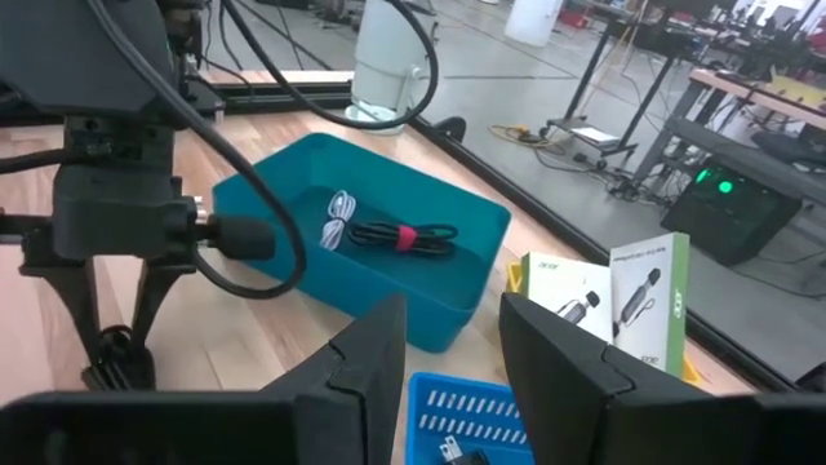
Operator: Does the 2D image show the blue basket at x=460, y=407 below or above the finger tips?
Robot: Below
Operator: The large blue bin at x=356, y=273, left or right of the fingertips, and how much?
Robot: Left 5.7 cm
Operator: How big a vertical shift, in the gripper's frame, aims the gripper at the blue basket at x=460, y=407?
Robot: Down 15.4 cm
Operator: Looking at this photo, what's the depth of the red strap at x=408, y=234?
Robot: 44.8 cm
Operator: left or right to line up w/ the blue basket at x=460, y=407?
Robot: Right
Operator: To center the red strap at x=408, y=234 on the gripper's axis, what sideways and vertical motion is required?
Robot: Left 1.7 cm; down 10.0 cm
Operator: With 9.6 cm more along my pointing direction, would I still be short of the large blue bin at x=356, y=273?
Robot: Yep
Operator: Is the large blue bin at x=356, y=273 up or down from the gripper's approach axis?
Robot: Down
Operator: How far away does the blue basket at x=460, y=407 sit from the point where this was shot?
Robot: 28.6 cm
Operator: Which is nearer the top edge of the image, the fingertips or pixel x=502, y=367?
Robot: The fingertips
